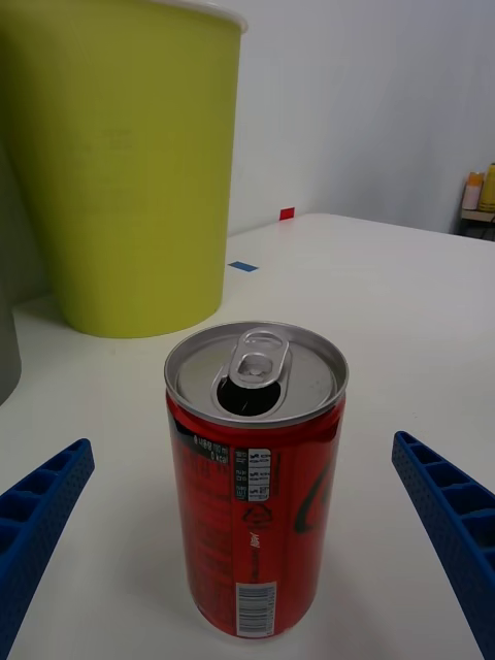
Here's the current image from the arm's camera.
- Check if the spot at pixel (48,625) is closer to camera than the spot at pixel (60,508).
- no
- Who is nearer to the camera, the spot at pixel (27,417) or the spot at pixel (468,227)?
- the spot at pixel (27,417)
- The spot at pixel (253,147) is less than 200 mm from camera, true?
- no
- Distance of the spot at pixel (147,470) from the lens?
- 215 mm
